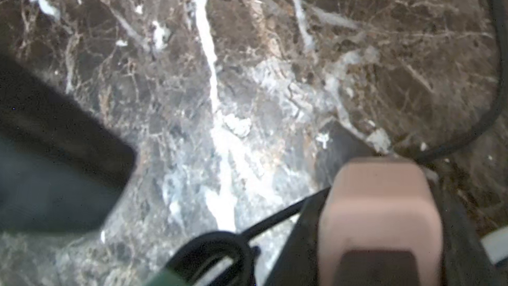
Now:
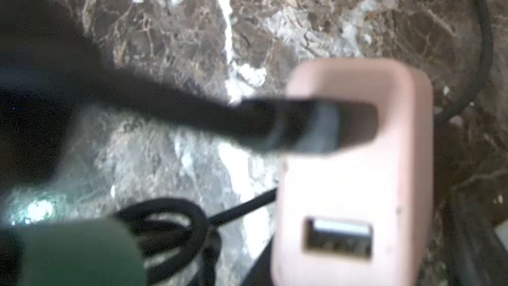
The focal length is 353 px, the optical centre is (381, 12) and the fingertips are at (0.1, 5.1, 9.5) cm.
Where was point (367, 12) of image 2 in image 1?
[349, 65]
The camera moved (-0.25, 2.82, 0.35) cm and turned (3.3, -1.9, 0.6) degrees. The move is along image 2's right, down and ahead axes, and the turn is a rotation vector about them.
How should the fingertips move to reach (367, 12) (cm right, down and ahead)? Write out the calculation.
Same point in image 1: (349, 65)
Lens distortion: small
Without the rotation = (349, 65) rotated by (-3.3, 1.9, -0.6) degrees = (361, 86)
Shift in y = 86 − 12 = 74 px
Pixels from centre = 86 − 12 = 74 px
Depth = (focal length × move down − pixels from centre × move ahead) / shift = (353 × 2.82 − 74 × 0.35) / 74 = (995.46 − 25.9) / 74 = 969.56 / 74 = 13.1 cm
Right of the camera = (x − centre x) × depth / focal length = (367 − 381) × 13.1 / 353 = -0.5 cm
Down from the camera = (y − centre y) × depth / focal length = (12 − 12) × 13.1 / 353 = 0.0 cm
Offset = (right, down, depth) − fingertips = (-0.5, 0.0, 13.1) − (0.1, 5.1, 9.5) = (-0.6, -5.1, 3.6) cm
Between the fingers? no
